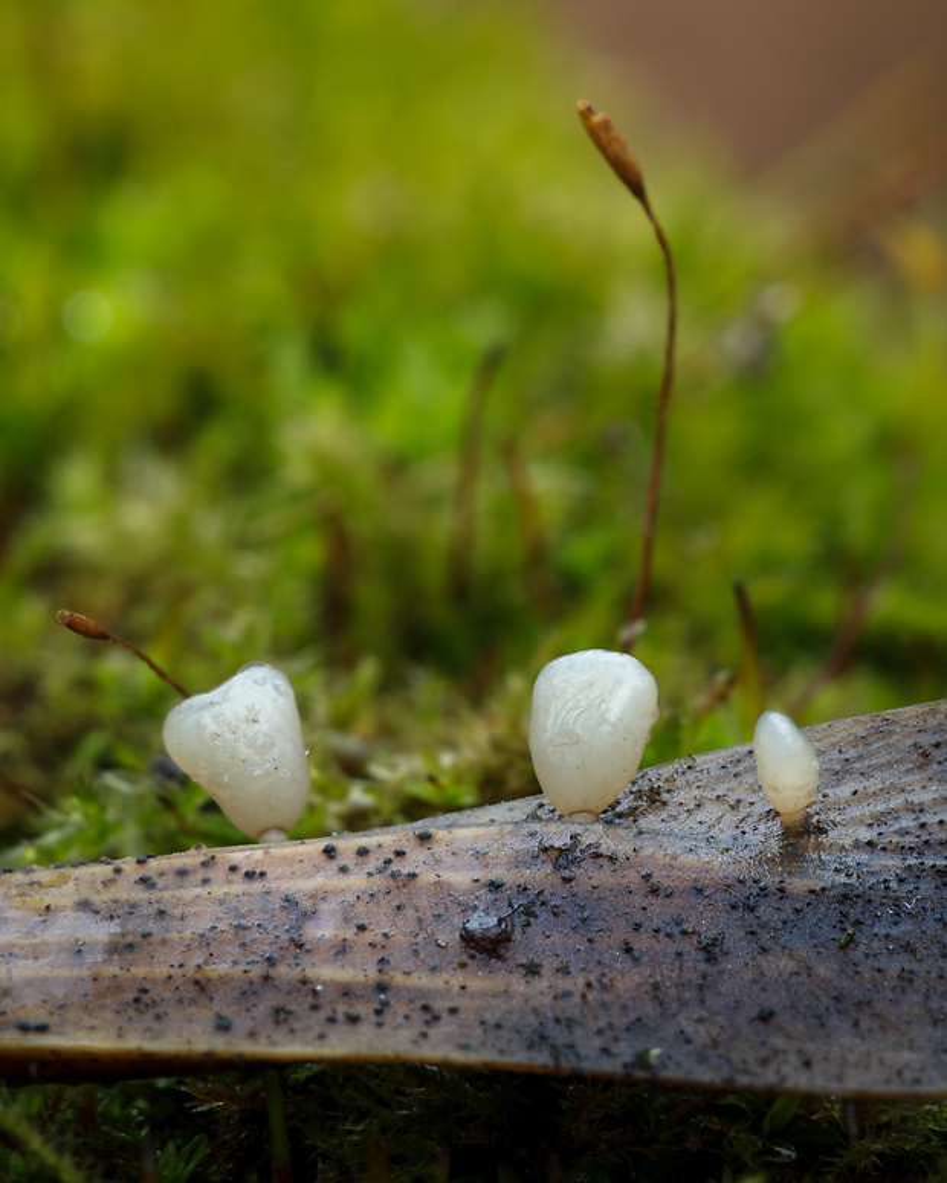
Compute the depth of the glossy white fungus cap at 590,728 in camera coordinates. (Unit: centimetres)
3.5 cm
Depth estimate for the spot at pixel 356,1009, please. (Unit: centimetres)
3.3 cm
What is the direct line distance between the spot at pixel 642,933 and the thin brown stalk at 657,452? (Unit: centimetres)
1.5 cm
How far into the scene is the thin brown stalk at 657,452, counting from the camera? (Unit: centimetres)
4.3 cm
